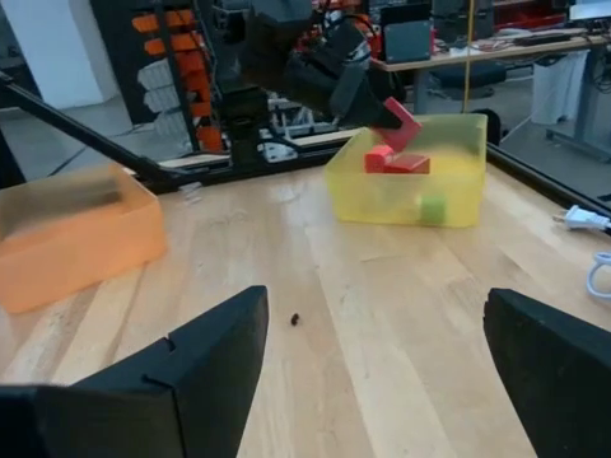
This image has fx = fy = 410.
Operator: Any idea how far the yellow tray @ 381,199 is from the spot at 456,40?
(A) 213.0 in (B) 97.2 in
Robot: B
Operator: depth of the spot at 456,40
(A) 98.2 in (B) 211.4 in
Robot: A
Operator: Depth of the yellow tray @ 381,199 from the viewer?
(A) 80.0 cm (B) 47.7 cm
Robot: B
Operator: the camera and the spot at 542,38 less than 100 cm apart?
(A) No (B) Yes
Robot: A
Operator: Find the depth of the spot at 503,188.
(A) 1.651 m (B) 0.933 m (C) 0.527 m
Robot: C
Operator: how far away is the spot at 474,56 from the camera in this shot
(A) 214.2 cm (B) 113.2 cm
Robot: A
